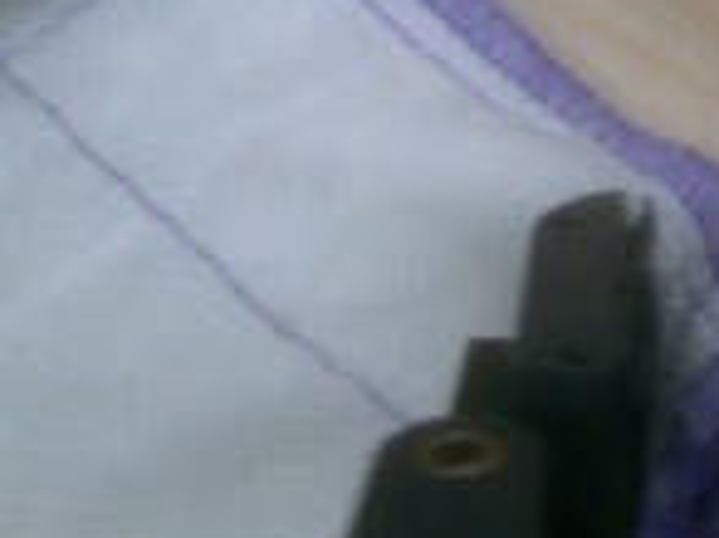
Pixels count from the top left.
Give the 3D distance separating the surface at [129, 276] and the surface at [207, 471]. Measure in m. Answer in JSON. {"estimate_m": 0.020}
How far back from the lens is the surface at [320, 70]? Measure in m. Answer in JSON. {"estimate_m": 0.108}
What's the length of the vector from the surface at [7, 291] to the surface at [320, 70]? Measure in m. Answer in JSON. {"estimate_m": 0.035}
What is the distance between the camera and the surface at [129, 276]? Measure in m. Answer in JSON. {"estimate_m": 0.105}
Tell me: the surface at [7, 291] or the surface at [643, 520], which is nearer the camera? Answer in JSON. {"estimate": "surface at [643, 520]"}
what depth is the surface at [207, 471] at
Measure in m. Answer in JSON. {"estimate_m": 0.098}
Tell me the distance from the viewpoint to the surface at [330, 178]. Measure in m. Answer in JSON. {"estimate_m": 0.102}
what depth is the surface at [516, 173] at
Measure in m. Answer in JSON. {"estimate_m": 0.097}
